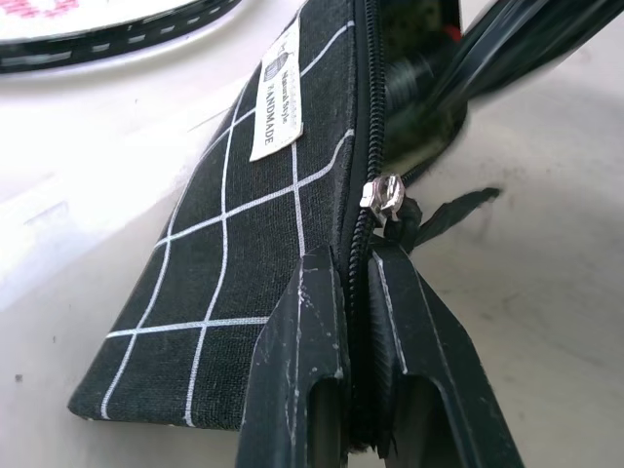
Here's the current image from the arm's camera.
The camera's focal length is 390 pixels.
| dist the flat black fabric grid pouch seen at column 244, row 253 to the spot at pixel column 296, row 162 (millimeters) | 34 |
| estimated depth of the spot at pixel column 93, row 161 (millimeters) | 224 |
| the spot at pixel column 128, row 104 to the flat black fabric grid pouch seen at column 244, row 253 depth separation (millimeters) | 143 |
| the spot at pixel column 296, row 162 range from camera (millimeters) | 121 |
